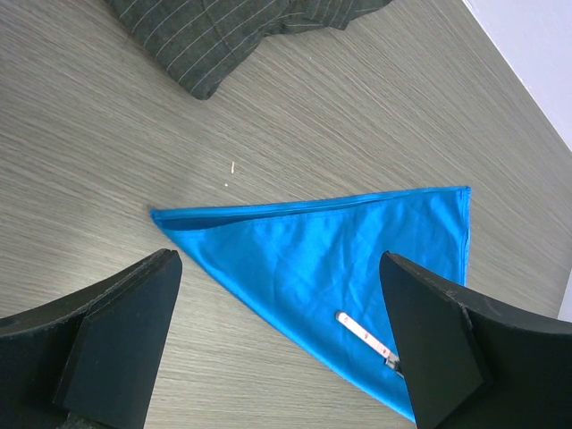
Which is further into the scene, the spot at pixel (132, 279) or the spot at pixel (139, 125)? the spot at pixel (139, 125)
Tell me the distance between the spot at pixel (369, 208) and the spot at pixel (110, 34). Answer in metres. 0.317 m
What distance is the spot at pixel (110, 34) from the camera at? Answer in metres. 0.268 m
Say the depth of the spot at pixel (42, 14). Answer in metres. 0.245 m
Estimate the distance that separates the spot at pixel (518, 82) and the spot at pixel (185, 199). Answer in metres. 0.597 m
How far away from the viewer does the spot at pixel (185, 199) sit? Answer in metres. 0.313 m
